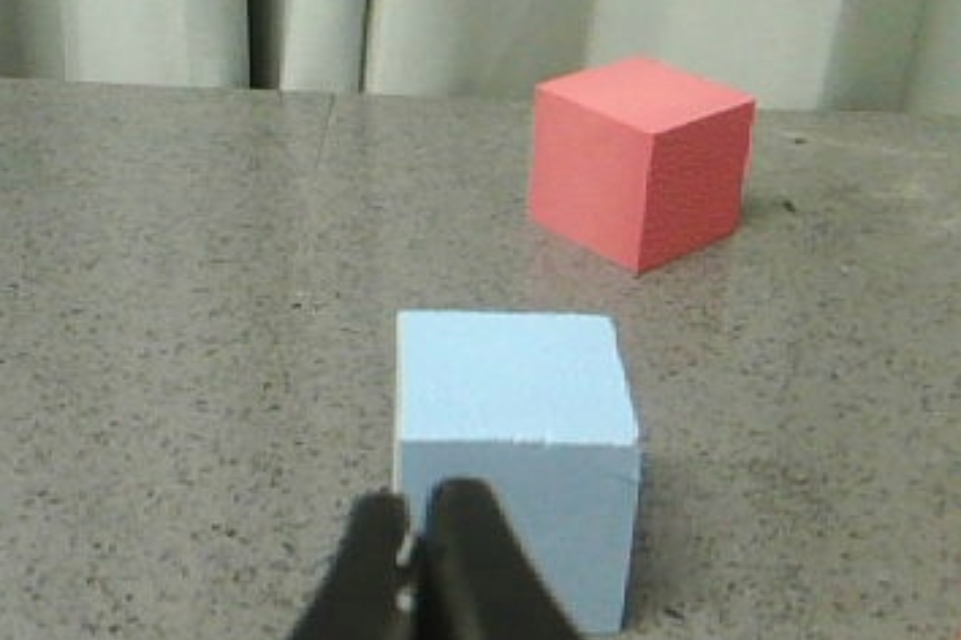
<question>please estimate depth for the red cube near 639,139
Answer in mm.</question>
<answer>The red cube near 639,139 sits about 490 millimeters away.</answer>
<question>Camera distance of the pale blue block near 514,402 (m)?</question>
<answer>Estimated at 0.331 meters.</answer>
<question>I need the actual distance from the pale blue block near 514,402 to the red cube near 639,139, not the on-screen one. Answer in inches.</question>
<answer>~7.3 inches</answer>
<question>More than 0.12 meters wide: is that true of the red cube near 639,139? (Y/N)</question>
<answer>N.</answer>
